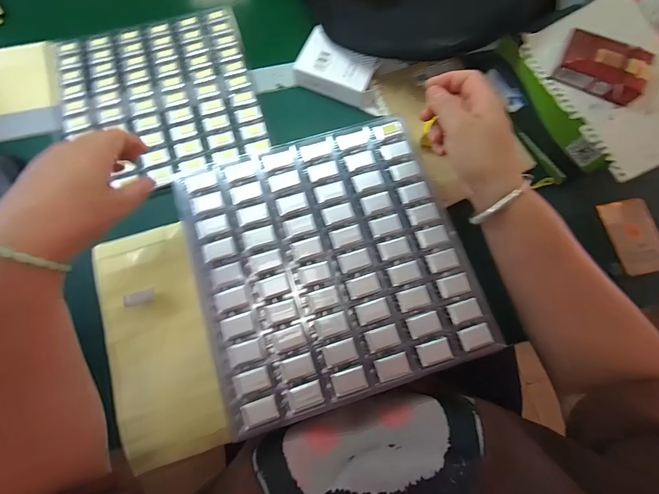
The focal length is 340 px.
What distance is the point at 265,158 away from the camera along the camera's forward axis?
1.219ft

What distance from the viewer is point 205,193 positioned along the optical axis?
355 millimetres

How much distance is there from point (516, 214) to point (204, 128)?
1.225ft

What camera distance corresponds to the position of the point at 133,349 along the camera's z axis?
14.35 inches

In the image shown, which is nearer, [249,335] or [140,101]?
[249,335]

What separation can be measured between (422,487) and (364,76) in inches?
17.33

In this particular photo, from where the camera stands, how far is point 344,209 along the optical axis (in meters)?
0.362

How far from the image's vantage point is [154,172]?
408 millimetres

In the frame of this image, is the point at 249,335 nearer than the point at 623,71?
Yes

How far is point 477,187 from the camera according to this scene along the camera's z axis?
0.322 meters

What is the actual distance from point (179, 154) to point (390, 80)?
12.17 inches

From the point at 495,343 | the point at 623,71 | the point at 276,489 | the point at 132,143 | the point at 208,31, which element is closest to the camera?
the point at 276,489

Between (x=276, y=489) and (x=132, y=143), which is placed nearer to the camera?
(x=276, y=489)

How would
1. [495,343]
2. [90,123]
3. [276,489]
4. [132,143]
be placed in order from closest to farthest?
[276,489]
[132,143]
[495,343]
[90,123]

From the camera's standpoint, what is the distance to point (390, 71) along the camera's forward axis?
49.4 centimetres

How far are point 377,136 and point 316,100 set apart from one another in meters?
0.130

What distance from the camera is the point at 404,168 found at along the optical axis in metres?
0.376

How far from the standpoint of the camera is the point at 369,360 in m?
0.325

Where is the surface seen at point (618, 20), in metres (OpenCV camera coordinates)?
(0.324, -0.256, 0.397)

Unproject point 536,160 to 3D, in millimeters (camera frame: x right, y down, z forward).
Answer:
(268, -113, 457)

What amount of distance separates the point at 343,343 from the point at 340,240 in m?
0.101

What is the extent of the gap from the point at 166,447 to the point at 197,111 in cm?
39.8

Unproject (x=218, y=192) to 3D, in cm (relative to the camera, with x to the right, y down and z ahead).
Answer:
(-11.9, -5.8, 35.7)
